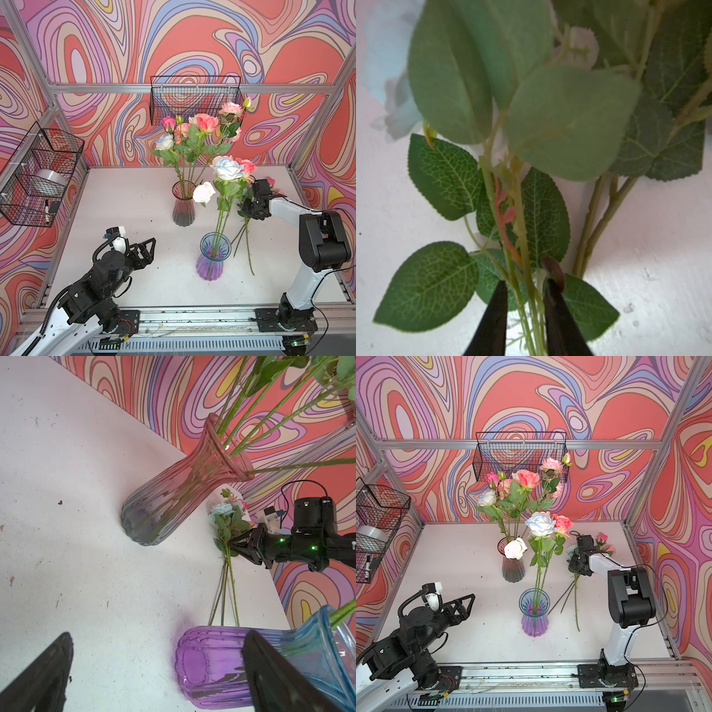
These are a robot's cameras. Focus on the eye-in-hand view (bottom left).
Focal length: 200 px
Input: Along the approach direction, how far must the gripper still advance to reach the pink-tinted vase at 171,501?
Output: 9.2 in
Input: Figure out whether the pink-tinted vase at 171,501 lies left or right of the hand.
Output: right
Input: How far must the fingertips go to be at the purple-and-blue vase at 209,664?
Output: 9.0 in
